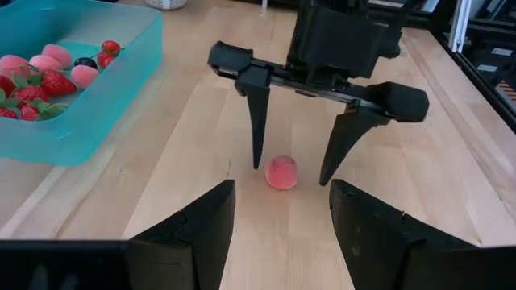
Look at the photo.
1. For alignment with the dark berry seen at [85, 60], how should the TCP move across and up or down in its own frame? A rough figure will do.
Move 10 inches to the left and 2 inches up.
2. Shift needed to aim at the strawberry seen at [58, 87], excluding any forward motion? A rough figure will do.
10 inches to the left, 1 inch up.
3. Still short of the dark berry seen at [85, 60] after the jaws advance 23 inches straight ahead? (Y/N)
N.
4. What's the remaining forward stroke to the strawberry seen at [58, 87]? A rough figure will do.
Approx. 9 inches.
